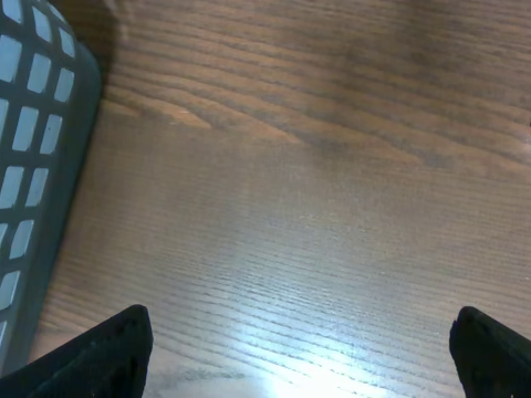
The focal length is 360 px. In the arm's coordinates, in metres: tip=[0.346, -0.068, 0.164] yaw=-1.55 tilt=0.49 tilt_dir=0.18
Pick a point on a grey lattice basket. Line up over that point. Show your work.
Grey lattice basket: pixel (20, 70)
Spot straight below the gripper: (316, 251)
Gap right in the picture: about -0.164 m
Gap up in the picture: about 0.107 m
Picture right, in the arm's axes = (cos(yaw), sin(yaw)) = (cos(-1.55), sin(-1.55)) = (0.021, -1.000)
Picture up, in the arm's axes = (-sin(yaw), cos(yaw)) = (1.000, 0.021)
Move = gap right * picture right + gap up * picture up = -0.164 * (0.021, -1.000) + 0.107 * (1.000, 0.021) = (0.104, 0.166) m
Target = tip + move = (0.346, -0.068) + (0.104, 0.166) = (0.450, 0.098) m
Distance to move = sqrt(0.104^2 + 0.166^2) = 0.196 m
Lined up before moving (within 0.02 m)? 0.196 >= 0.02, so no
